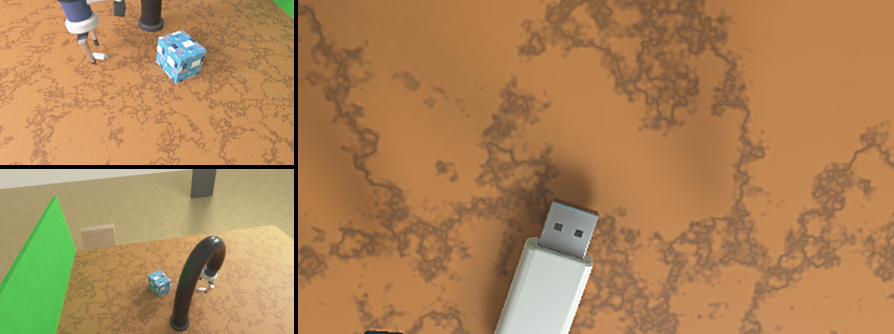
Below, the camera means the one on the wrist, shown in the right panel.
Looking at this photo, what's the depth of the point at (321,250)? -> 14.7 cm from the camera.
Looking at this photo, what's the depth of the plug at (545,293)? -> 14.2 cm from the camera.
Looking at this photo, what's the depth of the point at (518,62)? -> 13.9 cm from the camera.
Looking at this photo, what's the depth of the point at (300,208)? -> 14.5 cm from the camera.
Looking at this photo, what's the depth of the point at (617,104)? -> 14.2 cm from the camera.
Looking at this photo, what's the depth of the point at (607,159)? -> 14.5 cm from the camera.
